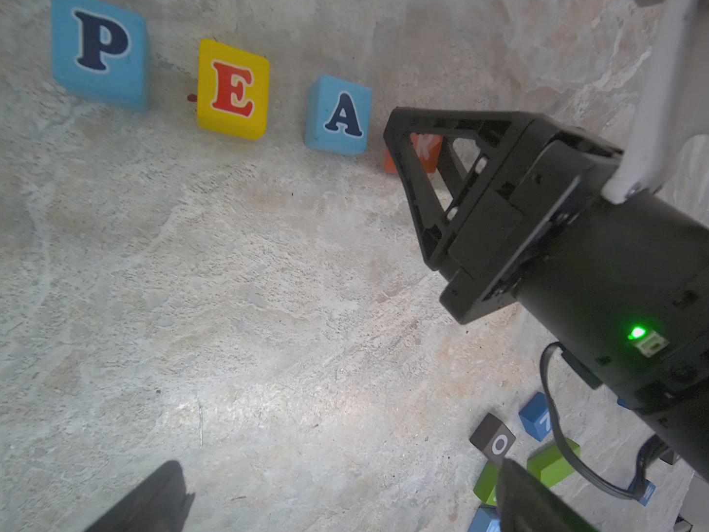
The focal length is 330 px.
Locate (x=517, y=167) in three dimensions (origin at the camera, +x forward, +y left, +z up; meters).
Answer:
(0.126, -0.061, 0.034)

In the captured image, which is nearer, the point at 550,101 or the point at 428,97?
the point at 428,97

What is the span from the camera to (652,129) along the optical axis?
0.111m

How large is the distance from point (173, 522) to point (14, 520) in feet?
0.457

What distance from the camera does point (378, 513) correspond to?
0.243 meters

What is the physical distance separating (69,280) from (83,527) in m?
0.122

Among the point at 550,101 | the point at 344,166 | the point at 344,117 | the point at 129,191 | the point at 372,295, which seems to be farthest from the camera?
the point at 550,101

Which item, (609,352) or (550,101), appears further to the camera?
(550,101)

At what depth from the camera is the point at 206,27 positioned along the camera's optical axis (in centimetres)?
14.9

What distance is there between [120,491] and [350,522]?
0.155 m

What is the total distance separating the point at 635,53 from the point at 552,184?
0.875 ft

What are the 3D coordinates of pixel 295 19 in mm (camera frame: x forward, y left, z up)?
(164, 29, 111)

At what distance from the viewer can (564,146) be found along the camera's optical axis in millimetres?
112

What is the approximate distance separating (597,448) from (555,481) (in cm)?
10.2

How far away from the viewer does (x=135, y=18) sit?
124 mm

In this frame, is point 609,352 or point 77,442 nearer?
point 609,352

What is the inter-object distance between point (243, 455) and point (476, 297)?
0.519 ft

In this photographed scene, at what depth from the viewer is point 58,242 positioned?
135 millimetres

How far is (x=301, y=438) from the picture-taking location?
0.667ft

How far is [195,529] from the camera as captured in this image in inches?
7.15

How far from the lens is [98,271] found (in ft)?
0.469

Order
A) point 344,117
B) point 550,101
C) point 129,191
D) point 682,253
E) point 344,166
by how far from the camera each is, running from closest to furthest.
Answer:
point 682,253 → point 129,191 → point 344,117 → point 344,166 → point 550,101

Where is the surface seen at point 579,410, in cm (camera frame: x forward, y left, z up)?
(34.6, -23.7, -14.4)
